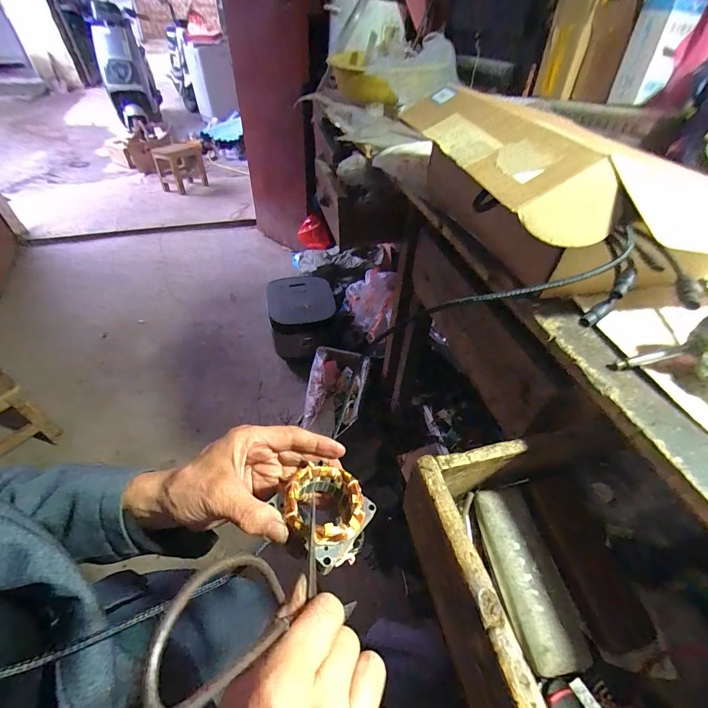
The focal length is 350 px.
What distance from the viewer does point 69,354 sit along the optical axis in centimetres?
134.9

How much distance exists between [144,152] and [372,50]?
5.935ft

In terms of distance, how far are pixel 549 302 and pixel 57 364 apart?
65.12 inches

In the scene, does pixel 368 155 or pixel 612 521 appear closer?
pixel 612 521

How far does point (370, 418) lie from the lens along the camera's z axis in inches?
43.08

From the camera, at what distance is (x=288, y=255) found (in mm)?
1800

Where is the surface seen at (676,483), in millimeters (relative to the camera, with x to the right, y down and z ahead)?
(239, 96, 256)

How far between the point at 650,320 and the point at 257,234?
1.970 meters

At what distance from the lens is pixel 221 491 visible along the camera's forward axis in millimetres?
262

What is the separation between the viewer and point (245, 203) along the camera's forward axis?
7.171ft

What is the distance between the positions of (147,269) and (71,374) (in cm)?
62.4

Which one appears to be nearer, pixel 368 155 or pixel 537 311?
pixel 537 311

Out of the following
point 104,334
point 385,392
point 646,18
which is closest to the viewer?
point 646,18

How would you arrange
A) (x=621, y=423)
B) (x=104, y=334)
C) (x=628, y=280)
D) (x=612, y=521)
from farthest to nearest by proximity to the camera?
(x=104, y=334)
(x=612, y=521)
(x=621, y=423)
(x=628, y=280)

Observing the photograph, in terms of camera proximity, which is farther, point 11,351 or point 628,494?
point 11,351

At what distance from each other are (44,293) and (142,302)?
40.0 centimetres

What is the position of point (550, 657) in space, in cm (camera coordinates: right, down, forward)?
(16.7, 25.8, 29.3)

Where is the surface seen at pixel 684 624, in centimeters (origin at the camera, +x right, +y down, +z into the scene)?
(30.2, 24.7, 31.6)

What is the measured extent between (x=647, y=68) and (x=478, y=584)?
0.958 metres

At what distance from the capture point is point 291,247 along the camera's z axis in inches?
78.78

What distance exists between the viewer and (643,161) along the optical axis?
1.812 ft

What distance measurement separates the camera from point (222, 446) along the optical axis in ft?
0.952

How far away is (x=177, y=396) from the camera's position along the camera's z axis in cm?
129.1
